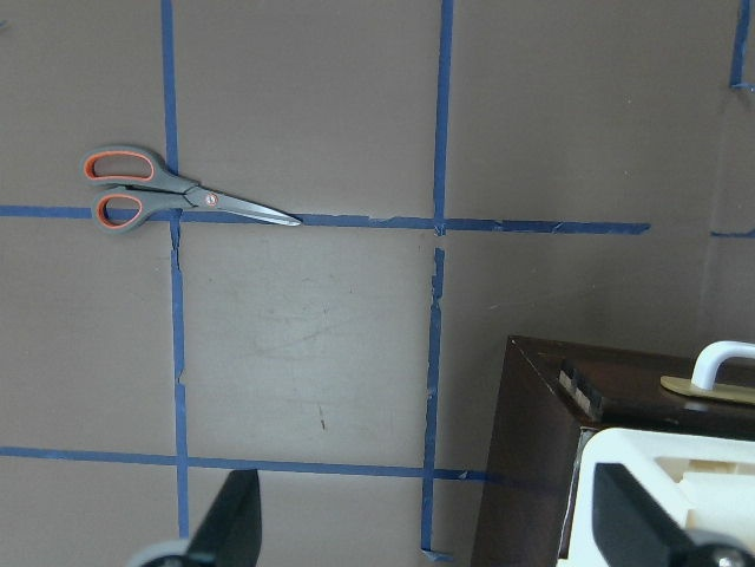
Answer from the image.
The along-axis distance from the fingertips to the white bar handle at (x=720, y=351) works out to 0.171 meters.
The horizontal offset in the image from the tool tip to the white bar handle at (x=720, y=351) is 0.194 meters to the right.
